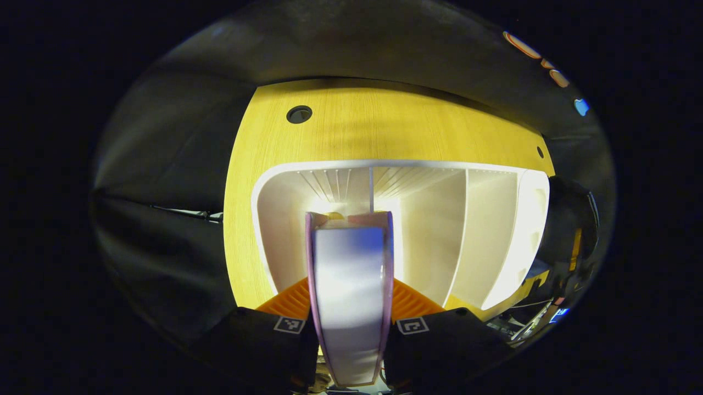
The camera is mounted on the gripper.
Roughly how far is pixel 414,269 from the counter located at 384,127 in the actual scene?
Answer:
Straight line: 311 mm.
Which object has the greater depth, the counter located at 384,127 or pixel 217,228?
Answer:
It's pixel 217,228.
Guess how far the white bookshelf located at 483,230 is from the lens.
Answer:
Maybe 198 mm.
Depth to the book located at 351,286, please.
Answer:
The depth is 84 mm.
